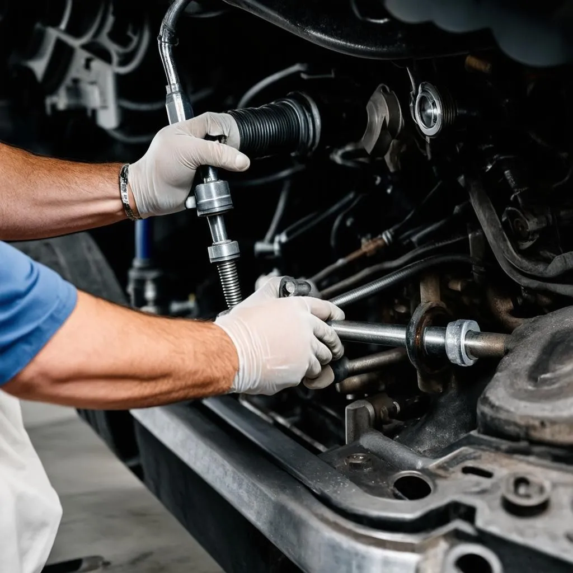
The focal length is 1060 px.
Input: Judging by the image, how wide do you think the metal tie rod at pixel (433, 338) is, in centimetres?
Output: 3.2 centimetres wide.
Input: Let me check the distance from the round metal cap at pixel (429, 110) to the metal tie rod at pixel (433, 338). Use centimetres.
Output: About 27.0 centimetres apart.
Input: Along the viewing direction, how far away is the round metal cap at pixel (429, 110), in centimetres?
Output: Roughly 125.0 centimetres.
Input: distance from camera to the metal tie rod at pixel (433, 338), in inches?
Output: I'd estimate 48.1 inches.
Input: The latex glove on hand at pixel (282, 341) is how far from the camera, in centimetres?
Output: I'd estimate 119.6 centimetres.
